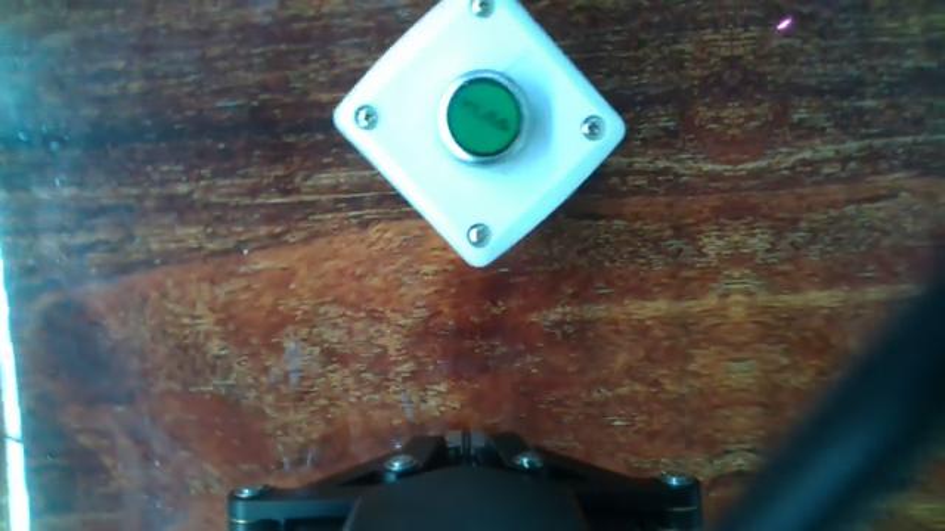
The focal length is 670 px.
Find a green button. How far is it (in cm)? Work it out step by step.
Location: (483, 109)
Endpoints: (484, 77), (484, 157)
Size in the image = 157 - 77 = 80 px
Real size ≈ 2.4 cm
Depth = focal length * real size / size in the image = 670 * 2.4 / 80 = 20.1 cm
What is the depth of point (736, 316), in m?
0.303
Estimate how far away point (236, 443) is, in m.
0.295
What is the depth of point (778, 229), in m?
0.300
